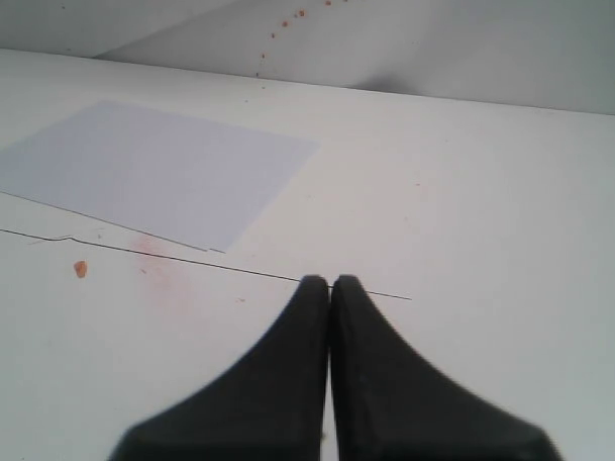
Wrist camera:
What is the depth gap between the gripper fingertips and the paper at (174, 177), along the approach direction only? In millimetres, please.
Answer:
376 millimetres
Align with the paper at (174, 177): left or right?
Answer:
Left
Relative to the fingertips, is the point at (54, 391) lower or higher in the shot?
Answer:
Lower
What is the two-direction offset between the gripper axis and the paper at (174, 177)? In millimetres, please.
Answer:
145 millimetres left and 81 millimetres down
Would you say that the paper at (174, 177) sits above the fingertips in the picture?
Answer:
Yes
